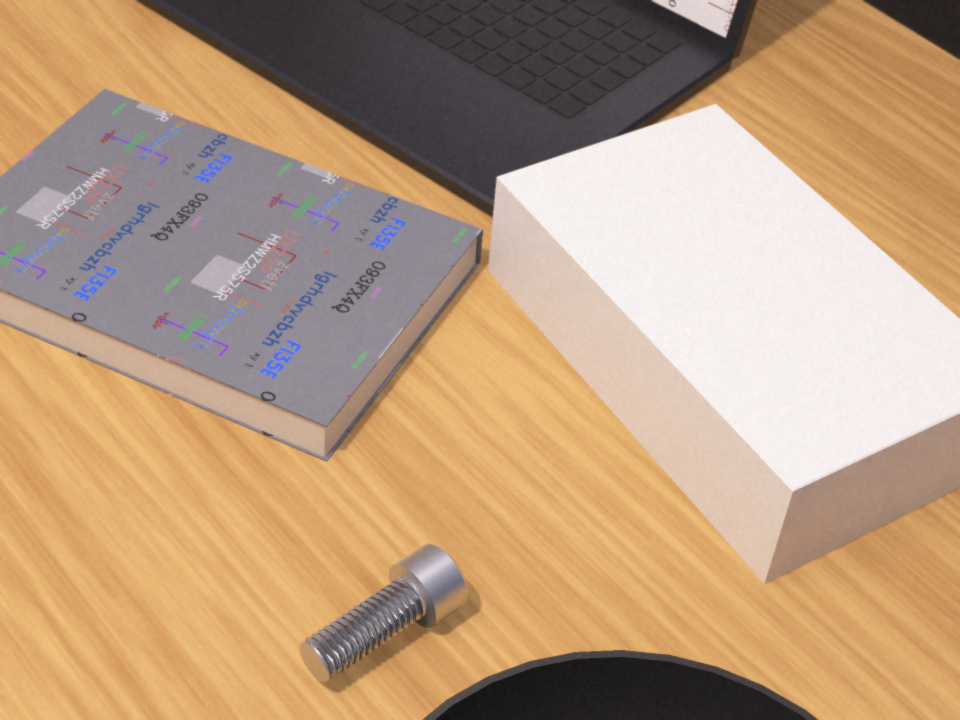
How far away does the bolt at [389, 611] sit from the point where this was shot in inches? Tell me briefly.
The bolt at [389, 611] is at a depth of 26.4 inches.
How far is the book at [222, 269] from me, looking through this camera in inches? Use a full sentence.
The book at [222, 269] has a depth from the camera of 31.9 inches.
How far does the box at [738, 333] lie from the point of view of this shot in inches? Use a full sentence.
From the lens, the box at [738, 333] is about 29.2 inches away.
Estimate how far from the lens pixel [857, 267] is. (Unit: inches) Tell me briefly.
In camera coordinates, pixel [857, 267] has a depth of 30.8 inches.
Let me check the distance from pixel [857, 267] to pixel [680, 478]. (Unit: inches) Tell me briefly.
The straight-line distance between pixel [857, 267] and pixel [680, 478] is 5.3 inches.
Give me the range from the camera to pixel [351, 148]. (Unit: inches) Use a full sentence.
The distance from the camera to pixel [351, 148] comes out to 36.5 inches.
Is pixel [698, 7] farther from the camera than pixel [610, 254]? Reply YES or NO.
YES.
